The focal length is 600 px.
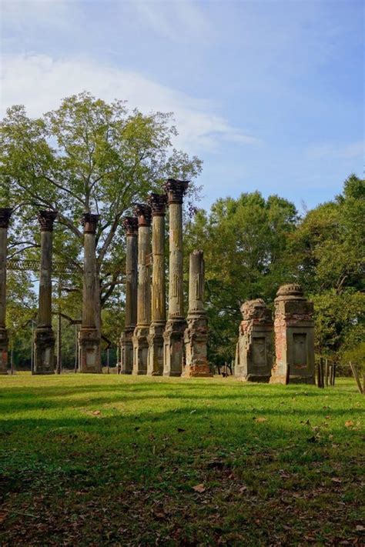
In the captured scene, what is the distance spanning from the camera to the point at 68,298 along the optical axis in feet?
136

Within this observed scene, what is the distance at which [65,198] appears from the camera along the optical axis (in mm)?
38625

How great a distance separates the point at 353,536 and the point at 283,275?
105 feet

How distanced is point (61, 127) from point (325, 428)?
33577 millimetres

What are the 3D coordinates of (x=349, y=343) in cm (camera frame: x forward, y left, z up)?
(2622, -731, -307)

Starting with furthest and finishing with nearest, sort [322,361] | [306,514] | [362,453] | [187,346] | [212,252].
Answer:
[212,252] → [187,346] → [322,361] → [362,453] → [306,514]

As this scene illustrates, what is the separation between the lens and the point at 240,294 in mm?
39469

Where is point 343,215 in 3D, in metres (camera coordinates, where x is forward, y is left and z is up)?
(32.94, -8.88, 3.18)

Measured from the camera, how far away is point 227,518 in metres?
5.38

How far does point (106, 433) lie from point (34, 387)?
394 inches

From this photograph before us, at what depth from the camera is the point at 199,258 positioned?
25766 mm

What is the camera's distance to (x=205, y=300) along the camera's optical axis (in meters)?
41.4

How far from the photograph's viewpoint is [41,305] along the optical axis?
32219 millimetres

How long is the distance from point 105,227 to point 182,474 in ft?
109

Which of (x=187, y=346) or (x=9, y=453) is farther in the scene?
(x=187, y=346)

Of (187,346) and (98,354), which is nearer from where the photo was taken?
(187,346)

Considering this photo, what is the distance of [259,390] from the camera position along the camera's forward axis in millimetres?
14484

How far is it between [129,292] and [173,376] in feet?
33.4

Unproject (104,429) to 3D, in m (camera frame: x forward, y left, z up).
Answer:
(9.06, 1.18, -2.37)

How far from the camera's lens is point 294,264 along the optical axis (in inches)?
1442

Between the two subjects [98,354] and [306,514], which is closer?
[306,514]

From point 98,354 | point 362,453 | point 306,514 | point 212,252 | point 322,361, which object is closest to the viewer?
point 306,514

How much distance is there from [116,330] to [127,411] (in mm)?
32883
